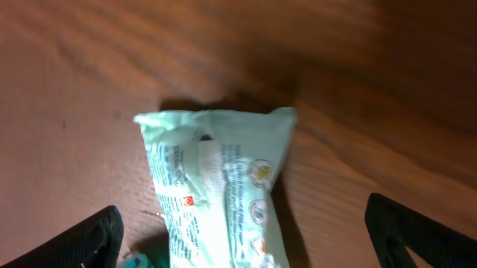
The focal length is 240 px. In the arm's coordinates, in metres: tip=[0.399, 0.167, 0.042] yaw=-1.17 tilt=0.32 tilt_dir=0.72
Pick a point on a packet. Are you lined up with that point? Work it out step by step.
Packet: pixel (216, 149)
Going straight down, the gripper lands at: (241, 197)
Gap right in the picture ~ -0.013 m
Gap up in the picture ~ 0.023 m
Picture right, in the arm's axes = (cos(yaw), sin(yaw)) = (cos(-1.17), sin(-1.17)) = (0.390, -0.921)
Picture up, in the arm's axes = (-sin(yaw), cos(yaw)) = (0.921, 0.390)
Move = gap right * picture right + gap up * picture up = -0.013 * (0.390, -0.921) + 0.023 * (0.921, 0.390) = (0.016, 0.021) m
Goal = tip + move = (0.399, 0.167) + (0.016, 0.021) = (0.415, 0.188) m
Length of the move = sqrt(0.016**2 + 0.021**2) = 0.026 m
Lined up (within 0.02 m)? 0.026 >= 0.02, so no
